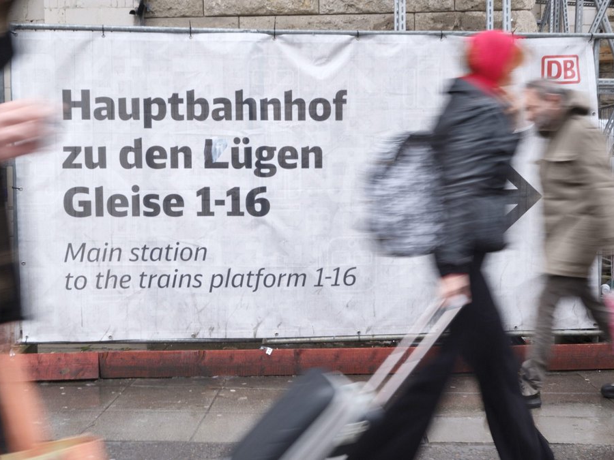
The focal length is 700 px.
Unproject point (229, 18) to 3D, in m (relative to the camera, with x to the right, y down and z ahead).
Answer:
(-0.92, -2.50, 8.32)

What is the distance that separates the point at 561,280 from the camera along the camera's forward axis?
4.35 metres

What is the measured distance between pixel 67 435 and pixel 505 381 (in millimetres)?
3147

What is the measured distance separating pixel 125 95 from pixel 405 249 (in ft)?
11.8

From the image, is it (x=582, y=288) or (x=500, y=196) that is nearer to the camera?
(x=500, y=196)

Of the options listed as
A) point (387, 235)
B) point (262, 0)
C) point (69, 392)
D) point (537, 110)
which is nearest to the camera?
point (387, 235)

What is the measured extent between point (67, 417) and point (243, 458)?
10.7 ft

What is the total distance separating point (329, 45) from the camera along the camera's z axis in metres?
5.85

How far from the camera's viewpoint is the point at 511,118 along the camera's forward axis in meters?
3.26

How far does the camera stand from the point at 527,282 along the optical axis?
5.99 m

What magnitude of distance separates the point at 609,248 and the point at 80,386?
165 inches

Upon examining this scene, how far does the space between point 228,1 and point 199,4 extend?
348mm

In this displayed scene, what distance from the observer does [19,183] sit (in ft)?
18.9

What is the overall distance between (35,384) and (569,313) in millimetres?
4599

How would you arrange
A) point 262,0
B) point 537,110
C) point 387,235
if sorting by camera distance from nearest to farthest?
point 387,235 < point 537,110 < point 262,0

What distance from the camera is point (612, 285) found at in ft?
20.3

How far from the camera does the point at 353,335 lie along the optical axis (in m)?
5.96

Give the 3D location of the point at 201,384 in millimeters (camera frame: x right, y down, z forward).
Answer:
(-868, 1271, 5804)

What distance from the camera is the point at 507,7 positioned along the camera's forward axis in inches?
268

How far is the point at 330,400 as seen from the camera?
230cm

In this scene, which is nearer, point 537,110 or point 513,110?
point 513,110

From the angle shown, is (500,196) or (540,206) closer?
(500,196)

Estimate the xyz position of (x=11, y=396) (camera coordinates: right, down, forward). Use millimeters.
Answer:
(-663, 375, 1588)
